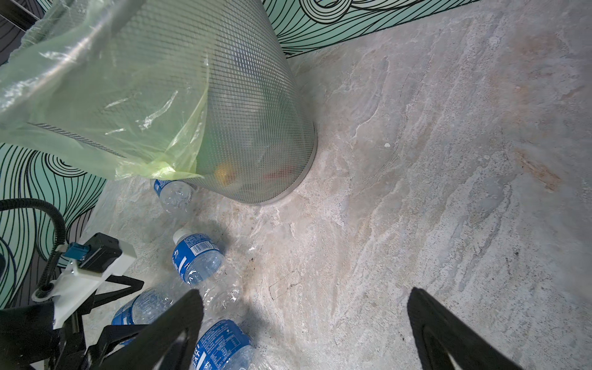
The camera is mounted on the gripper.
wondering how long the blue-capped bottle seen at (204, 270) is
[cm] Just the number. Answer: 15.3
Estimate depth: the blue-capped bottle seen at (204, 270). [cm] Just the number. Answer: 31.9
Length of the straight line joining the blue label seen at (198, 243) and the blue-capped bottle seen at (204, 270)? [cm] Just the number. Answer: 4.2
